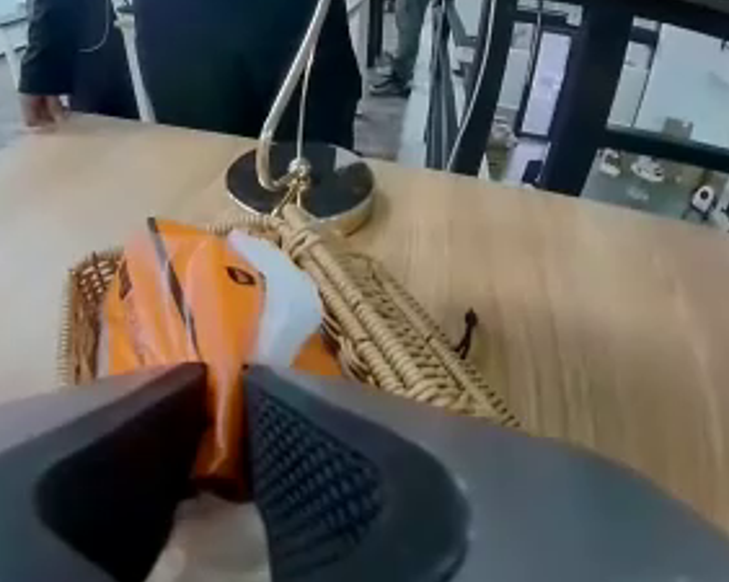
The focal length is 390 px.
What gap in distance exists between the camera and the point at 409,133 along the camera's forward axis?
6.547 ft

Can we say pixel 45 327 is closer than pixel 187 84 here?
Yes

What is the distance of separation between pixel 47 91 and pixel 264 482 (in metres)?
0.663

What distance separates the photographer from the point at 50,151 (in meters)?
0.395

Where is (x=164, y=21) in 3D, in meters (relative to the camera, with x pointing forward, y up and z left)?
(0.496, 0.454, 0.322)

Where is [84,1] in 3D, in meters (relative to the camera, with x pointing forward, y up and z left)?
(0.396, 0.454, 0.429)

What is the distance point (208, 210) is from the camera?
1.163ft

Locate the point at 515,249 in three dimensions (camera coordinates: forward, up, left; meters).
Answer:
(0.369, 0.033, -0.138)

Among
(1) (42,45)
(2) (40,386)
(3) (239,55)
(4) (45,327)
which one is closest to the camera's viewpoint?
(2) (40,386)

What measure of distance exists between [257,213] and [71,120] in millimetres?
439

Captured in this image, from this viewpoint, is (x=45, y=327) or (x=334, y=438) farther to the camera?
(x=45, y=327)

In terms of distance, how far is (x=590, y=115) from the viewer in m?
0.506

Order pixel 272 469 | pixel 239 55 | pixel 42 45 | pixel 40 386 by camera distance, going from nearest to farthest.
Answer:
pixel 272 469 < pixel 40 386 < pixel 42 45 < pixel 239 55

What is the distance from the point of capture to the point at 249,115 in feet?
2.212

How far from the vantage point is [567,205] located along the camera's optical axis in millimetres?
432

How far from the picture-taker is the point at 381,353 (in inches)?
6.65

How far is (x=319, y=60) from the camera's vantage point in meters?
0.630

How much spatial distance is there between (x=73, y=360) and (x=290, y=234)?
0.126m

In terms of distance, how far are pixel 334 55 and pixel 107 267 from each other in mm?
643

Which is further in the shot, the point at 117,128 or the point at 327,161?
the point at 117,128

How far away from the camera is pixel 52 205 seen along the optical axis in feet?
1.055

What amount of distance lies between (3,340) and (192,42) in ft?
1.868

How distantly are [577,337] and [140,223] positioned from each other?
1.258 feet
